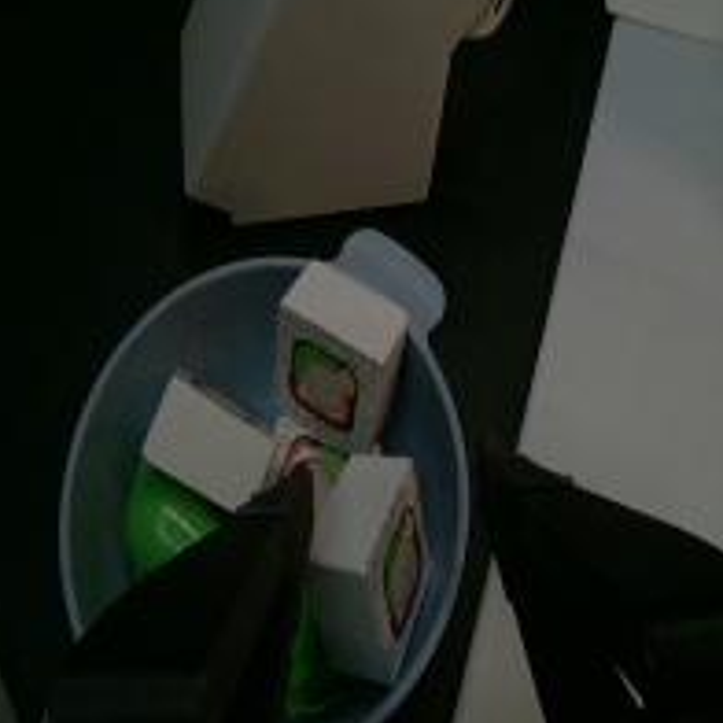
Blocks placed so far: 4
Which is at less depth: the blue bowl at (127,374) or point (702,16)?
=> The blue bowl at (127,374).
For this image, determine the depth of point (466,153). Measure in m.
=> 0.273 metres.
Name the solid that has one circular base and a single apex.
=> A cone
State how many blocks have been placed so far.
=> 4 blocks
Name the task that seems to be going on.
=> Picking or placing blocks in a bowl
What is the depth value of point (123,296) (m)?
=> 0.242 metres.
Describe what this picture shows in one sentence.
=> A dim view from above shows a dark two-fingered gripper over a pale-blue bowl holding white blocks with colourful printed designs and something shiny and green.
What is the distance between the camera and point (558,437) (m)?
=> 0.225 metres.
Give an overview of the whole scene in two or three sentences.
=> A pale-blue bowl with a tab-like handle sits on a dark surface, holding several white blocks with printed designs and a shiny green object. Two black gripper fingers reach in from the bottom of the view. A pale angular object stands beyond the bowl, and a flat whitish surface lies to the right.
